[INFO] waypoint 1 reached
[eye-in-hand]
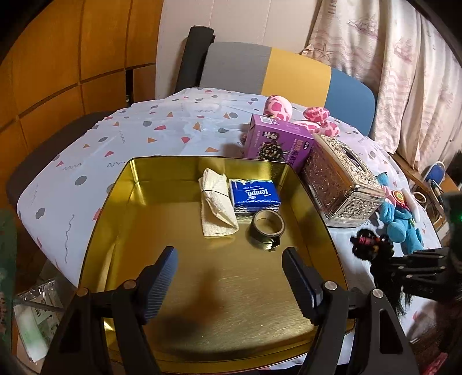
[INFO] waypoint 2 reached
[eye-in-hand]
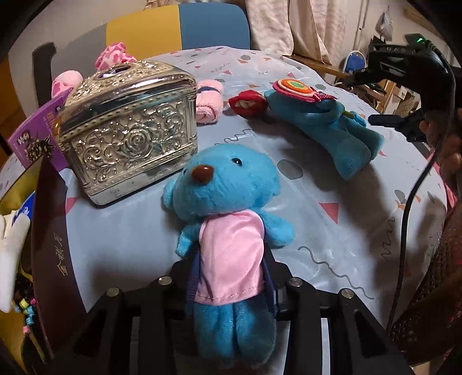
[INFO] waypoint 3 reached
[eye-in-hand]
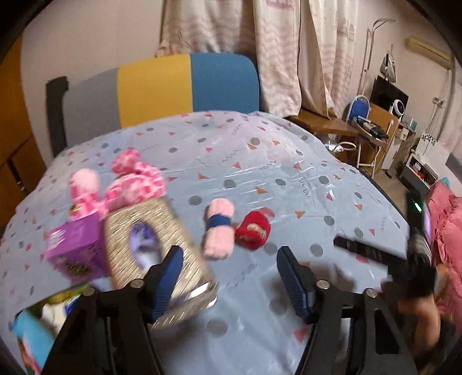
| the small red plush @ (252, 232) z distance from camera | 0.31 meters. |
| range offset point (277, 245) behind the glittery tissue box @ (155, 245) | 0.13 meters. |
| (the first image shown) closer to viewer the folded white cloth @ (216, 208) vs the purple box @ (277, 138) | The folded white cloth. |
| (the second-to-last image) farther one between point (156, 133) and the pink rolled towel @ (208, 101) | The pink rolled towel @ (208, 101). |
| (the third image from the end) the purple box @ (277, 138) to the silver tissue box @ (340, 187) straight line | 0.14 meters. |
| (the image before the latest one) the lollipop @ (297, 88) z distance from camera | 0.18 meters. |
